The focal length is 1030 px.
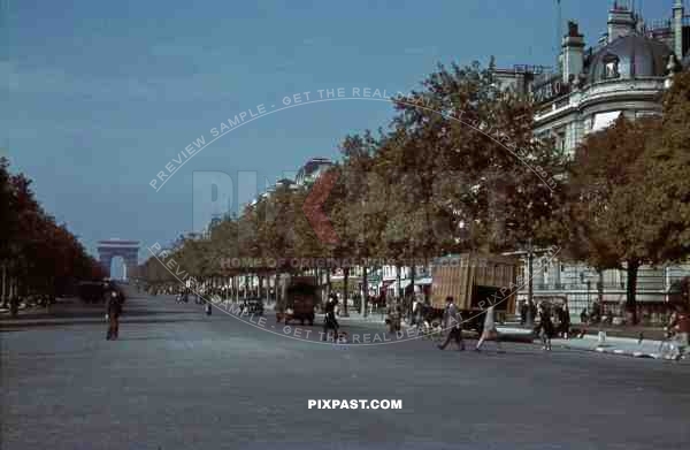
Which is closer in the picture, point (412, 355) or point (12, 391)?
point (12, 391)

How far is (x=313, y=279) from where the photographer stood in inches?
2366

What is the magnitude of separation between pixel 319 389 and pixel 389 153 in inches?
1354

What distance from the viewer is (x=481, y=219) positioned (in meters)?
49.5

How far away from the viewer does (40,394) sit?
18.2 m

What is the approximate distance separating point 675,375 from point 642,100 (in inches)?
1834

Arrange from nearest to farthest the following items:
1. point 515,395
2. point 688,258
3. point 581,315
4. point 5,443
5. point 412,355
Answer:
point 5,443
point 515,395
point 412,355
point 688,258
point 581,315

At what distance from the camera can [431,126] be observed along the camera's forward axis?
161 feet

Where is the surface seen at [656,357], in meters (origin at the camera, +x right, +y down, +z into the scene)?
(10.19, 4.33, 33.62)

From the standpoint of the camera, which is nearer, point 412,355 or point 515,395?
point 515,395

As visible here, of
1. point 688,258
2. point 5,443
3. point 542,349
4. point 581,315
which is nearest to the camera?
point 5,443

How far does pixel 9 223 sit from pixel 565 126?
39.8 m

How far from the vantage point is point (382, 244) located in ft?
207

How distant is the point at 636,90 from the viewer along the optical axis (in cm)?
6819

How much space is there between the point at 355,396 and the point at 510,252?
4190cm

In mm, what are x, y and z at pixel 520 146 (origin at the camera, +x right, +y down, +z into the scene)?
(8335, -3717, 48781)

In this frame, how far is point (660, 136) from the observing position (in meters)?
44.7

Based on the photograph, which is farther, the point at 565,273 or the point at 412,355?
the point at 565,273

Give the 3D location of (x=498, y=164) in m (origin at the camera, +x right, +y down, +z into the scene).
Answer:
(7.32, -2.90, 48.91)

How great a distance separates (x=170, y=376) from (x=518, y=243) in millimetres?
31539

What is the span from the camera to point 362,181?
2581 inches

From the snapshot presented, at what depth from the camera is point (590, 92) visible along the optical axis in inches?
2808

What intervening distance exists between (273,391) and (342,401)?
2.06 metres
